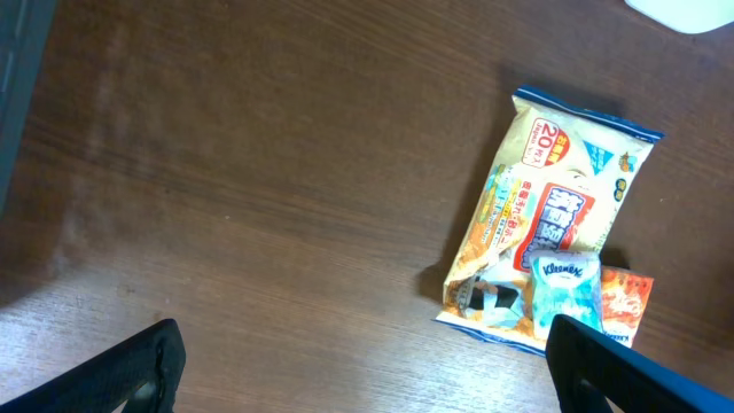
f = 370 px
the packet seen at (575, 150) lateral offset from jaws	17.6 cm to the right
remaining end effector advance to the packet seen at (575, 150)	23.4 cm
